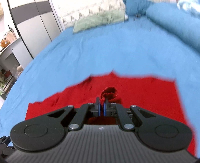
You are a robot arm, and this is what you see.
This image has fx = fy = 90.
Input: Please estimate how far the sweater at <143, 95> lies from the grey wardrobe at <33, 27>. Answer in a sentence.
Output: The distance from the sweater at <143, 95> to the grey wardrobe at <33, 27> is 53.8 inches.
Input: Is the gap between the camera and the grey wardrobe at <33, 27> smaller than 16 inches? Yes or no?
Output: No.
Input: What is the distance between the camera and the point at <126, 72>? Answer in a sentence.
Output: The distance from the camera to the point at <126, 72> is 11.8 inches.
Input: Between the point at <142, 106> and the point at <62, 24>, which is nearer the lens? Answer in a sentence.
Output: In the comparison between the point at <62, 24> and the point at <142, 106>, the closer to the camera is the point at <142, 106>.
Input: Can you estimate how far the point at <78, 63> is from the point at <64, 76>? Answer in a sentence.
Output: The actual distance between the point at <64, 76> and the point at <78, 63> is close to 3.5 inches.
